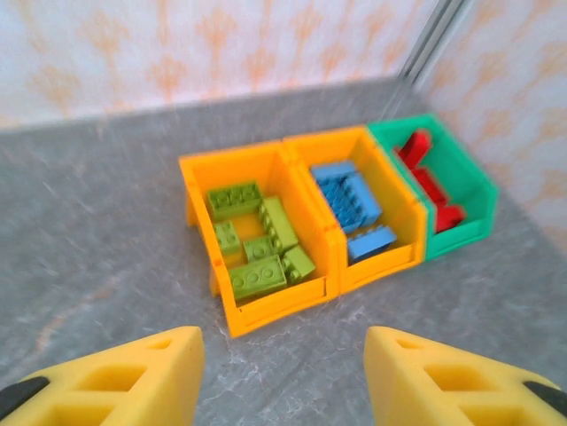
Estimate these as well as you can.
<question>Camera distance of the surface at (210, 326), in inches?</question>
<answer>14 in</answer>
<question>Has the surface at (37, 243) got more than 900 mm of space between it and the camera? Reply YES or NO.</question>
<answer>NO</answer>
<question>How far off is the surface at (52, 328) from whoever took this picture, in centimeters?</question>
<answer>32 cm</answer>
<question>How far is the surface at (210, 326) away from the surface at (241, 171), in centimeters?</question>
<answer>17 cm</answer>
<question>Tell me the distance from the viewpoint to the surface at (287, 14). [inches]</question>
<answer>20 in</answer>
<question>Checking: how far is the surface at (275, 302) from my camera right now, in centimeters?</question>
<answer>33 cm</answer>
